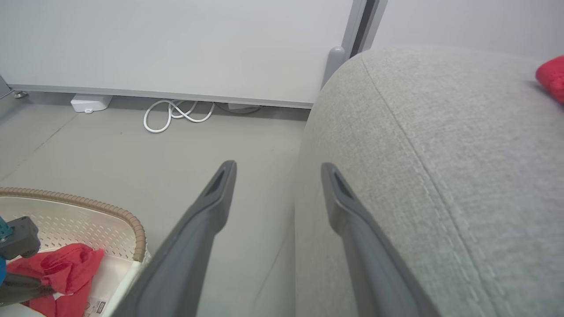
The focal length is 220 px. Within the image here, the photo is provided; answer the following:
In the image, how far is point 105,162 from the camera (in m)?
0.516

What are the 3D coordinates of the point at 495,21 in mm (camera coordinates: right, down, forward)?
(496, -311, 462)

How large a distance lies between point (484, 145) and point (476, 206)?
4.0 centimetres

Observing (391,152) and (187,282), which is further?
(391,152)

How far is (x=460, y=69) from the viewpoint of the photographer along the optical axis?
0.563 feet

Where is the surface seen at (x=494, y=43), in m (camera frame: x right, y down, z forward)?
(0.525, -0.278, 0.497)

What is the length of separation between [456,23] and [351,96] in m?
0.500

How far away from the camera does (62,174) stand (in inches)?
18.90

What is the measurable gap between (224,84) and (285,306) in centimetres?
53.1

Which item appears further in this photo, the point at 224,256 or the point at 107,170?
the point at 107,170

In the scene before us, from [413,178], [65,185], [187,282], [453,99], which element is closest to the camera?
[187,282]

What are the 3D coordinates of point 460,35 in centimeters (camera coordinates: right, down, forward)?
(42.6, -28.9, 48.9)

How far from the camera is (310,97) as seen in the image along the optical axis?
619mm

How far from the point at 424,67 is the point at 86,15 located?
680 mm

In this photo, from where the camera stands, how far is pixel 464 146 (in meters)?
0.113

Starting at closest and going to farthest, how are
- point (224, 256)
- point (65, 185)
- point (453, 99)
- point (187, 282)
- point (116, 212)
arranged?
point (187, 282) < point (453, 99) < point (116, 212) < point (224, 256) < point (65, 185)

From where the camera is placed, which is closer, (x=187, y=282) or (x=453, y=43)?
(x=187, y=282)

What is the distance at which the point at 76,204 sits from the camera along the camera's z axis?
27.7 centimetres

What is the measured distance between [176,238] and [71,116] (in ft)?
2.723

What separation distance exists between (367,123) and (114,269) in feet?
1.453

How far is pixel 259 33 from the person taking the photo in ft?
1.636

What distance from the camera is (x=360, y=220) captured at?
2.80 inches

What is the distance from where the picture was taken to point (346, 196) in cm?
8.1
